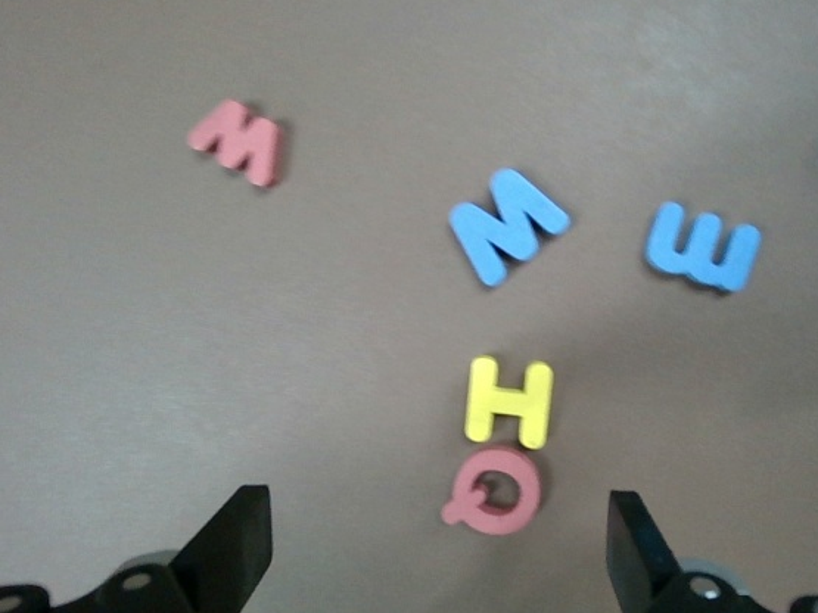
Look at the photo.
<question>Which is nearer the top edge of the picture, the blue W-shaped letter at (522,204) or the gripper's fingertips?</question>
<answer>The blue W-shaped letter at (522,204)</answer>
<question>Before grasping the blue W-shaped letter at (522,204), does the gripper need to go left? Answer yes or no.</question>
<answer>No</answer>
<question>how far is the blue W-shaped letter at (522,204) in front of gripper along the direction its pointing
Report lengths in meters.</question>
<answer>0.051 m</answer>
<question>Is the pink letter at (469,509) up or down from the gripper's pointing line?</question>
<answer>Down</answer>
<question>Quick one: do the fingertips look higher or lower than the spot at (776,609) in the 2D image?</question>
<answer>Higher</answer>
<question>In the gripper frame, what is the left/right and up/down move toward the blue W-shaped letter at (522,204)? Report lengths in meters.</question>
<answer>Right by 0.027 m, up by 0.094 m</answer>
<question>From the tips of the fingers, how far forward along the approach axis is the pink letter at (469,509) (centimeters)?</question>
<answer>4.9 cm</answer>
